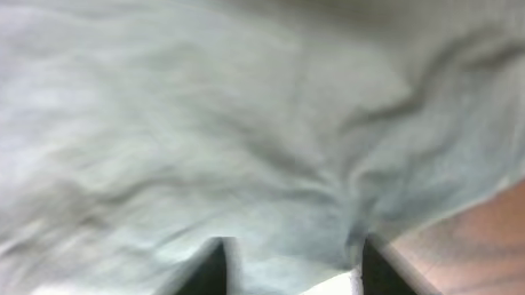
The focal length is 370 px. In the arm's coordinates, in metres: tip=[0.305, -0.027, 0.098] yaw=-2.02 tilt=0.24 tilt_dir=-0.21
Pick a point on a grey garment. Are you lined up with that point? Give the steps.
Grey garment: pixel (284, 87)
Spot straight below the gripper: (304, 155)
Error right in the picture ≈ -0.012 m
Error up in the picture ≈ 0.038 m
Picture right, in the arm's axes = (cos(yaw), sin(yaw)) = (cos(-2.02), sin(-2.02)) = (-0.434, -0.901)
Picture up, in the arm's axes = (-sin(yaw), cos(yaw)) = (0.901, -0.434)
Move = error right * picture right + error up * picture up = -0.012 * (-0.434, -0.901) + 0.038 * (0.901, -0.434) = (0.039, -0.006) m
New position = tip + move = (0.305, -0.027) + (0.039, -0.006) = (0.344, -0.033) m
Distance to move = sqrt(0.039^2 + (-0.006)^2) = 0.039 m
Lined up (within 0.02 m)? 0.039 >= 0.02, so no
